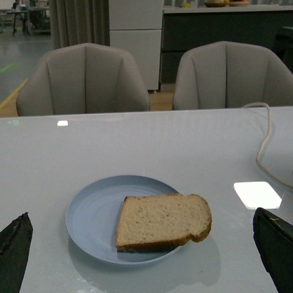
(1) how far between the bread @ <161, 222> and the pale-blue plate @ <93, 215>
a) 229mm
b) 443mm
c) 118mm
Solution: c
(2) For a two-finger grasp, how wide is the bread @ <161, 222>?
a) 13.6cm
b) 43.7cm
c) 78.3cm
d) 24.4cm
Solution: a
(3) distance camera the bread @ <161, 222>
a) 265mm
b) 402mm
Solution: b
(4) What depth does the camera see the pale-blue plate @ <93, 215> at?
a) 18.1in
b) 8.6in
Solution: a
